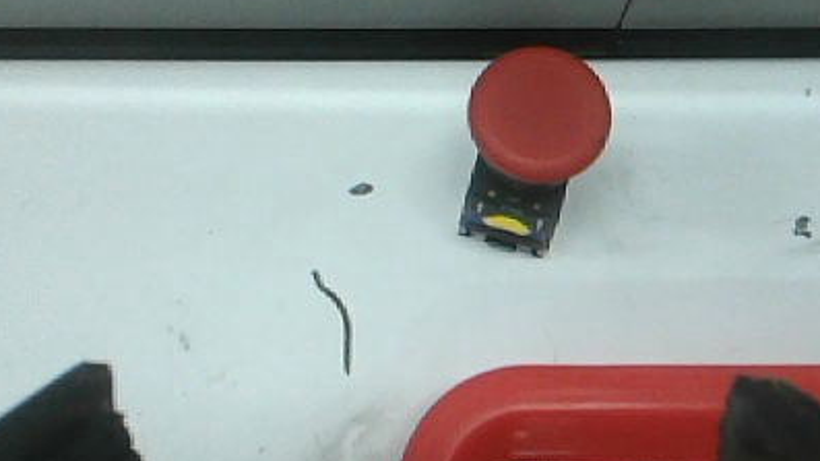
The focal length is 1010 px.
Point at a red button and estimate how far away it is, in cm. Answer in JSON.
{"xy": [542, 112], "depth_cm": 26.6}
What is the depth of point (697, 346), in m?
0.316
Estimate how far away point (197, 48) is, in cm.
35.4
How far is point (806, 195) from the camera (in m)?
0.338
